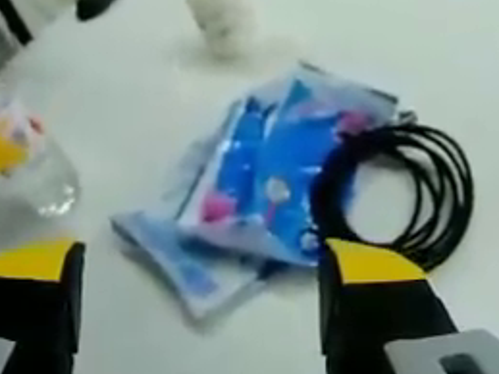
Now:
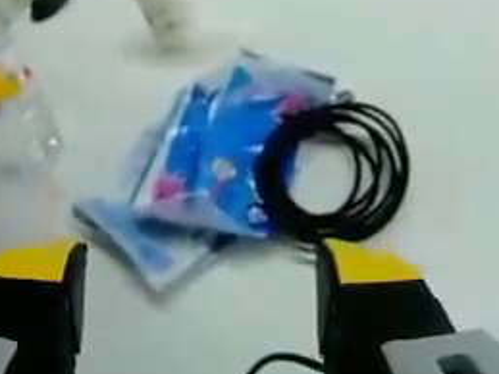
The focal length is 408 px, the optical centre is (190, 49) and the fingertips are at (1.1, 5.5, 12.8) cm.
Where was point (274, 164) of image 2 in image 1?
[331, 188]
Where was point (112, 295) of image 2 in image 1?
[149, 318]
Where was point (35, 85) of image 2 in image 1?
[78, 89]
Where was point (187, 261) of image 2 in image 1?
[233, 287]
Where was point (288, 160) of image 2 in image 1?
[345, 184]
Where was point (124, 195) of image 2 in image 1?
[168, 212]
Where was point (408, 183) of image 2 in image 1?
[471, 216]
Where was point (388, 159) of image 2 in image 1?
[450, 187]
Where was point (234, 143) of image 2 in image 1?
[289, 163]
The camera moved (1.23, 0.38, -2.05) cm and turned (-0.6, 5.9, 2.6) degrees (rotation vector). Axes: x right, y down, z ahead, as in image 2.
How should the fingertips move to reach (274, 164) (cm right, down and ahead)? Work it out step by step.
Same point in image 1: (331, 188)
Lens distortion: too large to triangulate
Estimated depth ~ 27.4 cm
Right of the camera ~ 5.9 cm
Down from the camera ~ 8.1 cm
Offset = (right, down, depth) - fingertips = (5.9, 8.1, 27.4) - (1.1, 5.5, 12.8) = (4.8, 2.6, 14.6) cm
Would closing now pinch that exact spot? no
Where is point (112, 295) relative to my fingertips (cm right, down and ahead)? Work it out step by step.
Same point in image 1: (149, 318)
Lens distortion: too large to triangulate
Estimated depth ~ 24.8 cm
Right of the camera ~ -5.5 cm
Down from the camera ~ 17.5 cm
Offset = (right, down, depth) - fingertips = (-5.5, 17.5, 24.8) - (1.1, 5.5, 12.8) = (-6.6, 12.0, 12.0) cm
Would closing now pinch that exact spot? no
